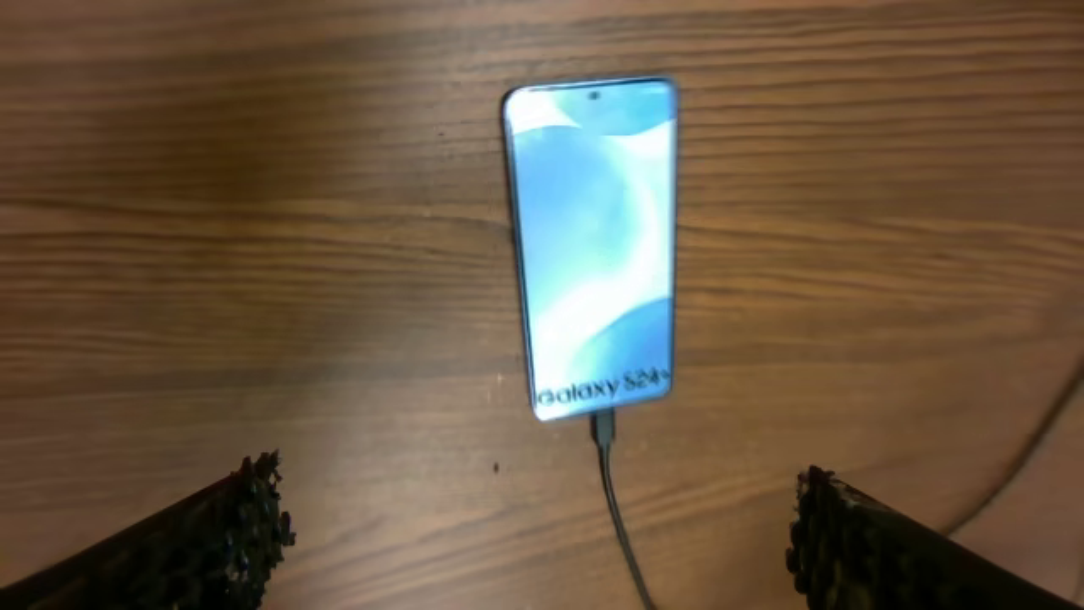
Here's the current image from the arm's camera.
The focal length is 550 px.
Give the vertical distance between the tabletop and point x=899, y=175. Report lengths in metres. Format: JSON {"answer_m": 0.000}
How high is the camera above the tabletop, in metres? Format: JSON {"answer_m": 0.239}
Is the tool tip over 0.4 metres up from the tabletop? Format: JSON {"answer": false}
